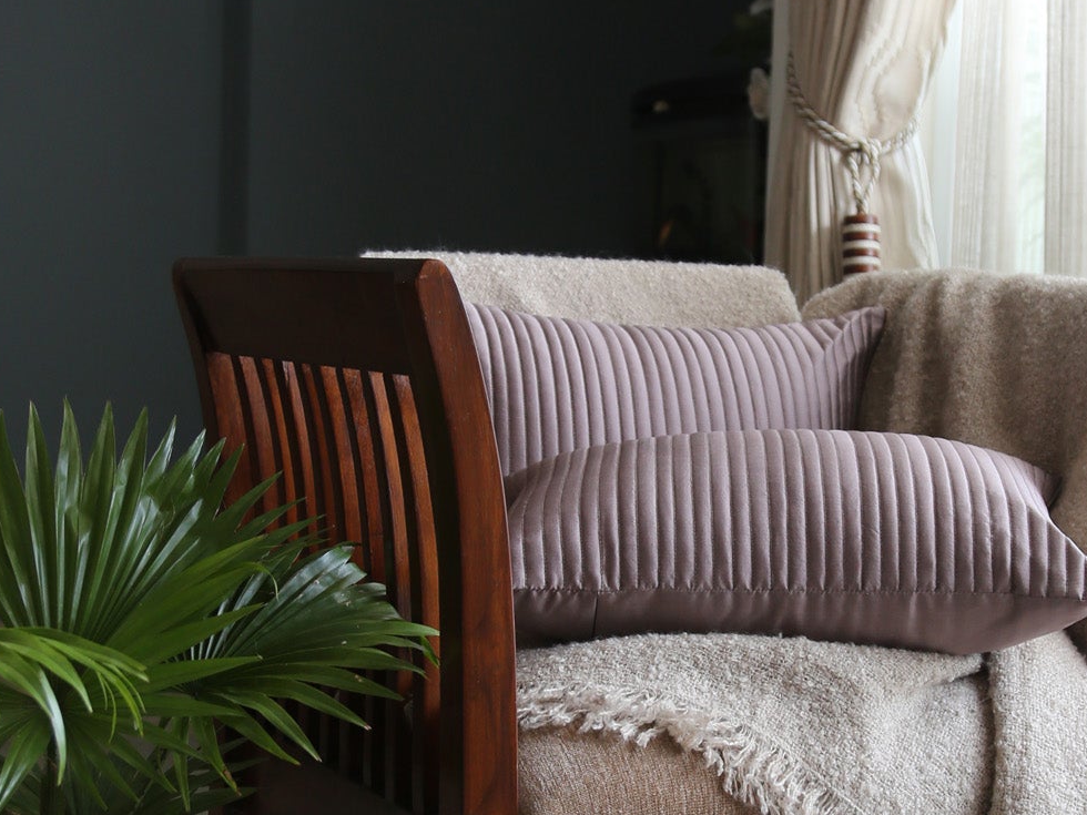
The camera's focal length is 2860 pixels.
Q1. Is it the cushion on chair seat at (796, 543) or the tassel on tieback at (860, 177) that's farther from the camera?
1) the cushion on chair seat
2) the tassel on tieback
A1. 2

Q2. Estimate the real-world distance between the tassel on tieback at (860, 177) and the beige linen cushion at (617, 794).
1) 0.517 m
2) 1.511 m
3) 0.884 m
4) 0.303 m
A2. 2

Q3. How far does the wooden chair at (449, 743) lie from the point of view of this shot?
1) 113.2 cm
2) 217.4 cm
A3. 2

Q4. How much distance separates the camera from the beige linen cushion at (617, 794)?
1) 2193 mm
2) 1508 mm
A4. 1

